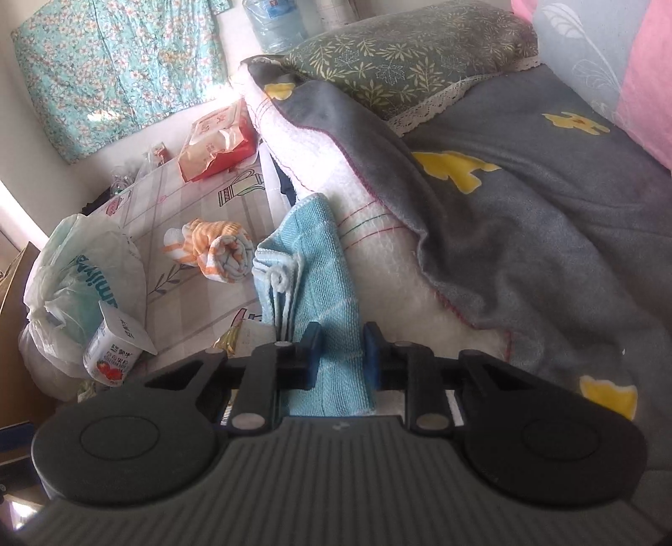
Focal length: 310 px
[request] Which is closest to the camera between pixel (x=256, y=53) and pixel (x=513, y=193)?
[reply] pixel (x=513, y=193)
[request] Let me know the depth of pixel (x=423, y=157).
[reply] Looks like 25.0 cm.
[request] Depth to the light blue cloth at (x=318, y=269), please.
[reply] The camera is 17.8 cm from the light blue cloth at (x=318, y=269).
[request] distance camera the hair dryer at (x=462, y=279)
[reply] I can't tell, because I don't see any hair dryer.
